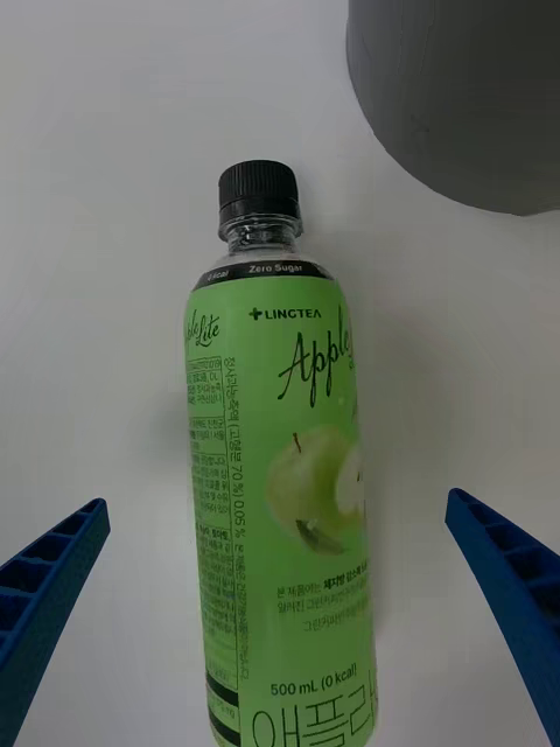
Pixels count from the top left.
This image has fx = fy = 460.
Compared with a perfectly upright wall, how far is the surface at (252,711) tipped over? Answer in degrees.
69 deg.
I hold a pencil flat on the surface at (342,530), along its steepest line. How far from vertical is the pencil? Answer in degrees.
53 deg.
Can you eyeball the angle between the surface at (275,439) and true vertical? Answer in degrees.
87 deg.
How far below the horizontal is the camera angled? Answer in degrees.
88 deg.
